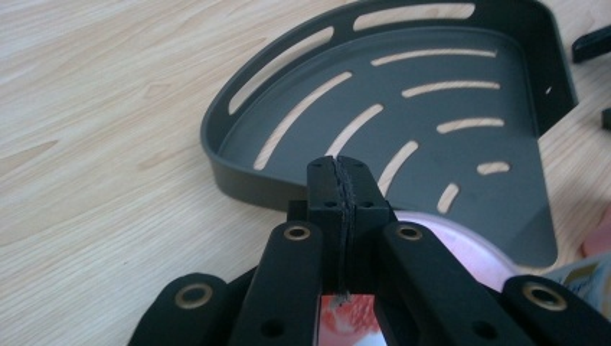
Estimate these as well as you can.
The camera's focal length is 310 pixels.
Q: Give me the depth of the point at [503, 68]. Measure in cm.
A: 27.1 centimeters.
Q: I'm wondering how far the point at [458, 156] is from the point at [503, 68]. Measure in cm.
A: 11.2 centimeters.
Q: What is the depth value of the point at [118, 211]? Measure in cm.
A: 18.8 centimeters.
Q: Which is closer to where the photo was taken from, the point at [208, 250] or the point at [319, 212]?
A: The point at [319, 212].
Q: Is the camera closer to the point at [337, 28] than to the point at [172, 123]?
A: No.
